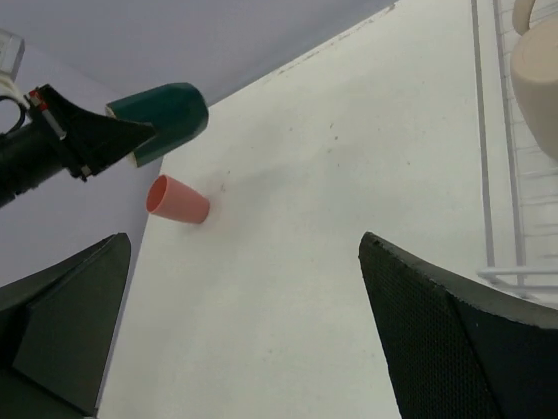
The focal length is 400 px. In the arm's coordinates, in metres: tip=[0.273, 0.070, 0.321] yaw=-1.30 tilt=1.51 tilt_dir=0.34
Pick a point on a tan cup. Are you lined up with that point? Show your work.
Tan cup: pixel (534, 56)
Spot straight below the gripper: (532, 349)
Error right in the picture ≈ 0.103 m
Error up in the picture ≈ 0.140 m
Picture right, in the arm's axes = (cos(yaw), sin(yaw)) = (cos(-1.30), sin(-1.30)) = (0.267, -0.964)
Picture up, in the arm's axes = (-sin(yaw), cos(yaw)) = (0.964, 0.267)
Move = error right × picture right + error up × picture up = 0.103 × (0.267, -0.964) + 0.140 × (0.964, 0.267) = (0.162, -0.062) m
Target = tip + move = (0.273, 0.070) + (0.162, -0.062) = (0.435, 0.008) m
Distance to move = √(0.162² + (-0.062)²) = 0.173 m
Lined up (within 0.02 m)? 0.173 ≥ 0.02, so no
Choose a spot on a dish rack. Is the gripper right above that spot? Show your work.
Dish rack: pixel (519, 174)
Spot straight below the gripper: (532, 349)
Error right in the picture ≈ 0.046 m (measured in the arm's xy plane; from this camera angle, the point appears left of the landing spot)
Error up in the picture ≈ 0.150 m
Picture right, in the arm's axes = (cos(yaw), sin(yaw)) = (cos(-1.30), sin(-1.30)) = (0.267, -0.964)
Picture up, in the arm's axes = (-sin(yaw), cos(yaw)) = (0.964, 0.267)
Move = error right × picture right + error up × picture up = 0.046 × (0.267, -0.964) + 0.150 × (0.964, 0.267) = (0.157, -0.004) m
Target = tip + move = (0.273, 0.070) + (0.157, -0.004) = (0.430, 0.066) m
Distance to move = √(0.157² + (-0.004)²) = 0.157 m
Lined up (within 0.02 m)? 0.157 ≥ 0.02, so no
